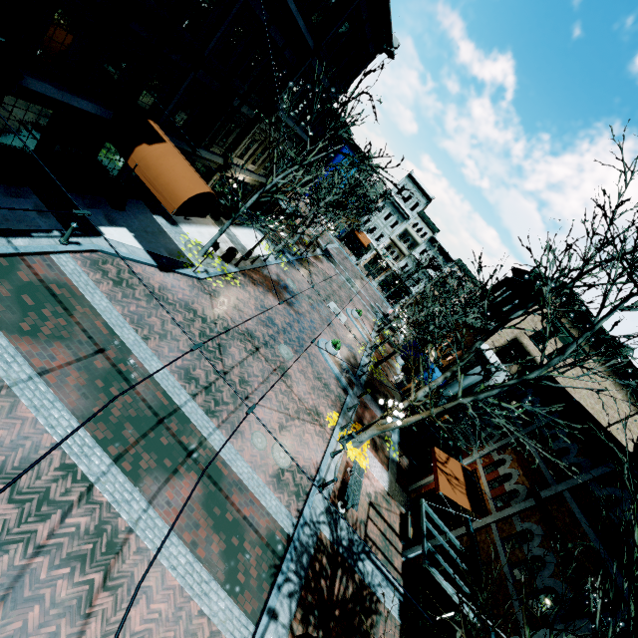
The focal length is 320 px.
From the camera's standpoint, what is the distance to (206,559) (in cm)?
801

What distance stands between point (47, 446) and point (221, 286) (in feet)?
34.4

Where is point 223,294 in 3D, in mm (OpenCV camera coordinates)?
(-4822, -1237, 16156)

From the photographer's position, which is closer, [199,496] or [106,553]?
[106,553]

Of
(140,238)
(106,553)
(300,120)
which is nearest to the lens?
(106,553)

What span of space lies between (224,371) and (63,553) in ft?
23.3

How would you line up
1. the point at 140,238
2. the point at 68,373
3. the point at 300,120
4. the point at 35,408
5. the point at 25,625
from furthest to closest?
the point at 300,120, the point at 140,238, the point at 68,373, the point at 35,408, the point at 25,625

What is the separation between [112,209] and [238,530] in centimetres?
1322

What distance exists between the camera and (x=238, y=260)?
18578 millimetres

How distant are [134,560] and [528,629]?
7493 millimetres

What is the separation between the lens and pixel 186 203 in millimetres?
10953

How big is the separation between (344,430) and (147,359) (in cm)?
1020

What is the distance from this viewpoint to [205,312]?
1416 centimetres

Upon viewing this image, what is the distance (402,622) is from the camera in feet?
37.2

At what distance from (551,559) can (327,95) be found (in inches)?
911

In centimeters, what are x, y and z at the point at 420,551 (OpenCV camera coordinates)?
(419, 963, 1320)

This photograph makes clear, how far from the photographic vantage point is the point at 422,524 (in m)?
10.9

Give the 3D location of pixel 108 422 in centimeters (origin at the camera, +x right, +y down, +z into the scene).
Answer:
(-547, 268, 828)

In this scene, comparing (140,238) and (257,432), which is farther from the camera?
(140,238)

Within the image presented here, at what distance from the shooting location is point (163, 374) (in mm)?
10484

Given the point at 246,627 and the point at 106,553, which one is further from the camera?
the point at 246,627

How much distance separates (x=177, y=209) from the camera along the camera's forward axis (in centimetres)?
1088

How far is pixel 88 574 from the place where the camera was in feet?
20.5
